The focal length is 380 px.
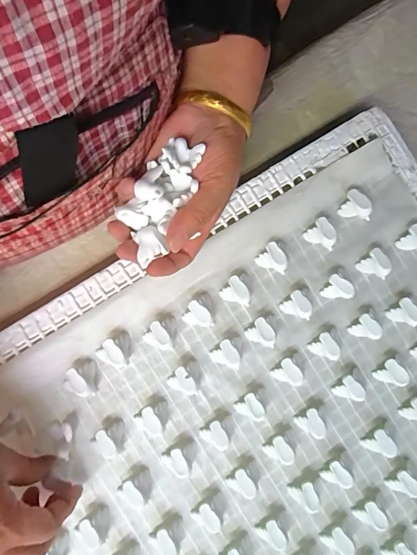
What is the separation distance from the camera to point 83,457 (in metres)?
0.332

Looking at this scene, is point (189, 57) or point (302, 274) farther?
point (302, 274)

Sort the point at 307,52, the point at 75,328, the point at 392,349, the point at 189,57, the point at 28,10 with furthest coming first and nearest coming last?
the point at 307,52, the point at 392,349, the point at 75,328, the point at 189,57, the point at 28,10

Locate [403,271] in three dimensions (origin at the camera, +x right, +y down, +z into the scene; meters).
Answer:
(0.185, -0.006, 0.364)

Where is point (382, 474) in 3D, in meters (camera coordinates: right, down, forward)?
(0.164, 0.185, 0.360)

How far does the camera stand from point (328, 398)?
1.179 feet

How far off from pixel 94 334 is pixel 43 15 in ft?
0.804

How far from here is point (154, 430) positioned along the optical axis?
1.059 feet

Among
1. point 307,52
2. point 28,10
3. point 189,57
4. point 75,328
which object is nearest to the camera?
point 28,10

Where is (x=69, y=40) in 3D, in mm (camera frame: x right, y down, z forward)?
(-57, -97, 153)

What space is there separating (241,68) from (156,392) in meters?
0.279

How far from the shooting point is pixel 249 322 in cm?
35.5

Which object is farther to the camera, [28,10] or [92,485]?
[92,485]

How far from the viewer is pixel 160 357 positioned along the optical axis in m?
0.345

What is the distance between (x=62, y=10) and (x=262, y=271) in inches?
10.13

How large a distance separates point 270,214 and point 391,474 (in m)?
0.267

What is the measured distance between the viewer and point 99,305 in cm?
33.5

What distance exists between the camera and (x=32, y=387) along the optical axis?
325 mm

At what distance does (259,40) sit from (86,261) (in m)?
0.258

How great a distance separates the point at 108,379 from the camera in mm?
337

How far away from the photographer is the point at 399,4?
17.92 inches

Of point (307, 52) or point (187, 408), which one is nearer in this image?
point (187, 408)

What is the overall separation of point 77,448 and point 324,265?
10.97 inches
